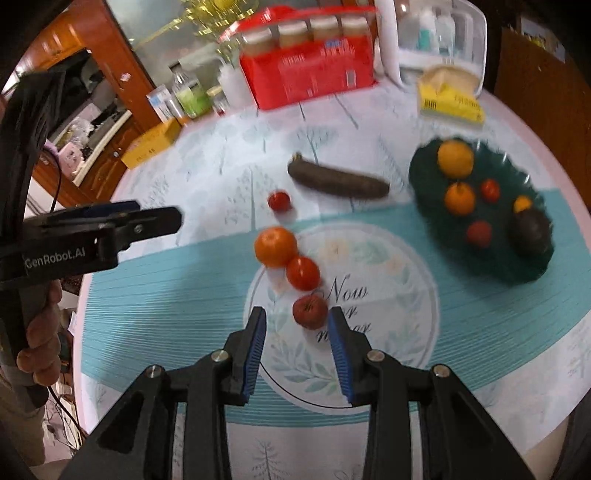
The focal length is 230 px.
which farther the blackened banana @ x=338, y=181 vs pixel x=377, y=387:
blackened banana @ x=338, y=181
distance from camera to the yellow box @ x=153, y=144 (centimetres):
45
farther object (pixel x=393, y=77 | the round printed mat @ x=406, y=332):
pixel x=393, y=77
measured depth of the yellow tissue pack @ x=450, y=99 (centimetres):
26
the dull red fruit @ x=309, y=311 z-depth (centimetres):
19
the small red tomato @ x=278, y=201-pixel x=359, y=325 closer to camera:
pixel x=359, y=325
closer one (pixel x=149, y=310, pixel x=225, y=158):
pixel x=149, y=310
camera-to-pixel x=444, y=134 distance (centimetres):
29
